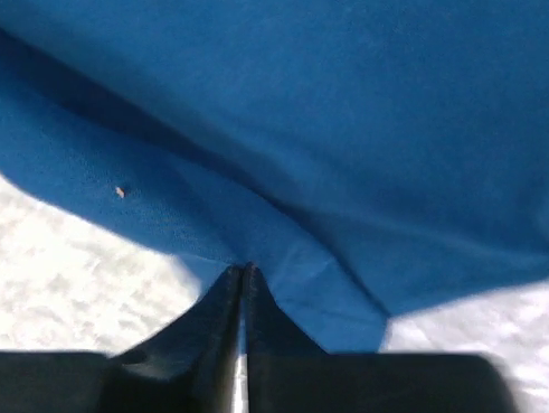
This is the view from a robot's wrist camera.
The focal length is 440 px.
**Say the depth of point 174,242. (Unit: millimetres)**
Point 174,242 has a depth from the camera of 181 mm.

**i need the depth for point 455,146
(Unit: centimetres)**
The z-distance from the camera to point 455,146 is 16.1 cm.

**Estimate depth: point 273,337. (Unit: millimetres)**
In this image, the depth of point 273,337 is roughly 87 mm.

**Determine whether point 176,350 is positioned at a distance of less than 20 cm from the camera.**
Yes

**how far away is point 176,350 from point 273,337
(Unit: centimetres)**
Measured in 3D, the distance from point 273,337 to point 176,350 is 1.9 cm.

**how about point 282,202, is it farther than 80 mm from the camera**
Yes

